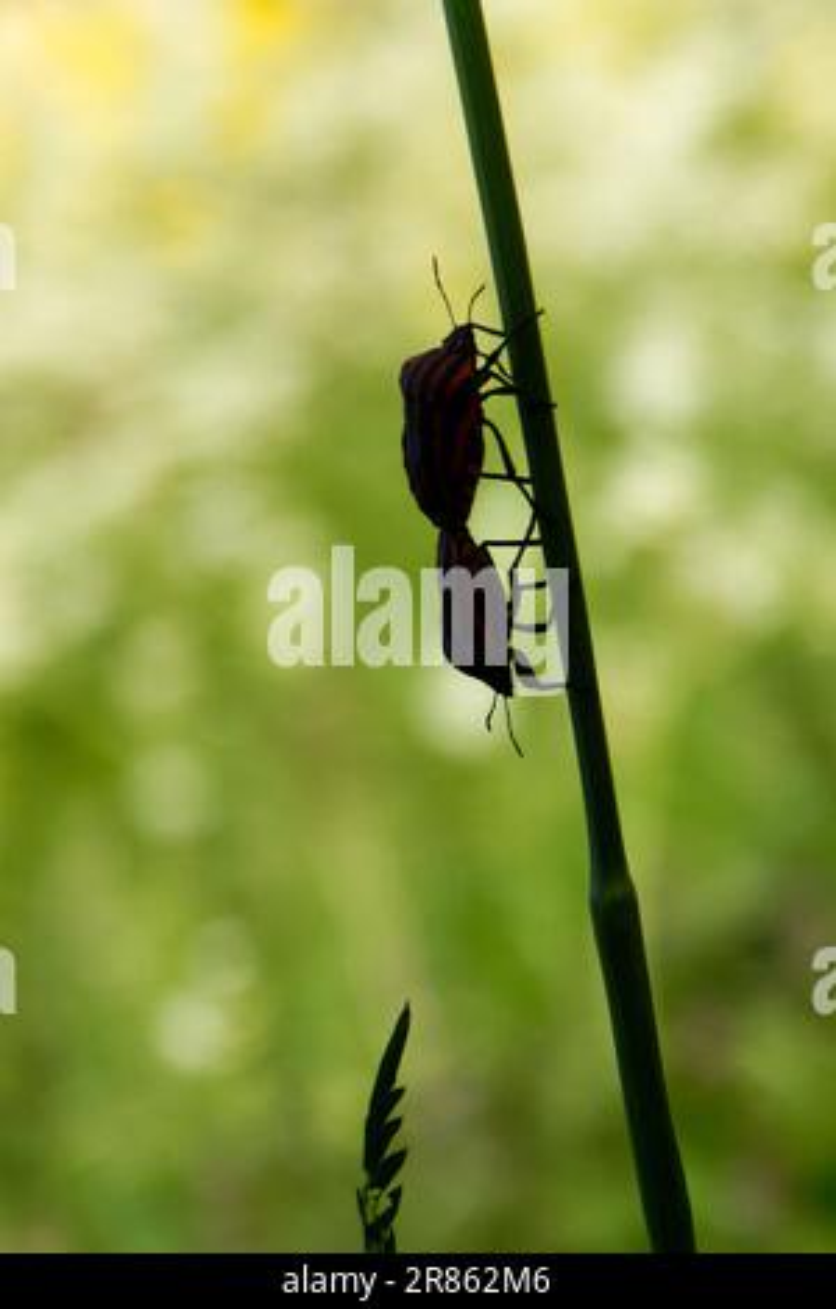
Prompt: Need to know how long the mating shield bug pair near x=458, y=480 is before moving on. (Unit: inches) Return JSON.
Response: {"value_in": 1.0}

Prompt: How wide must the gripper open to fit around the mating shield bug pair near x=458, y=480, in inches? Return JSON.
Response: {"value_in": 0.2}

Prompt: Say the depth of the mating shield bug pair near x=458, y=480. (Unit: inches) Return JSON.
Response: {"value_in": 6.0}

